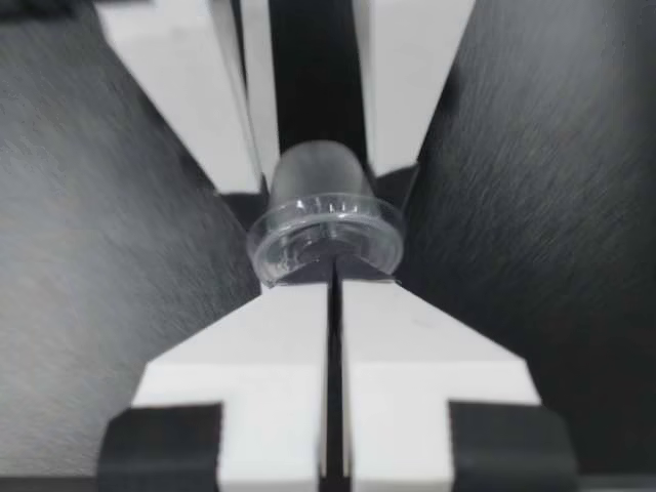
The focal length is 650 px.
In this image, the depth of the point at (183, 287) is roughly 215 mm.
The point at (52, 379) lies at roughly 211 mm from the camera.
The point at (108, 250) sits 220 mm from the camera.
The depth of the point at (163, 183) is 223 mm.
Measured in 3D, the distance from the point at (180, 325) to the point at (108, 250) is 36 mm.
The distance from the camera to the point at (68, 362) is 212 mm.
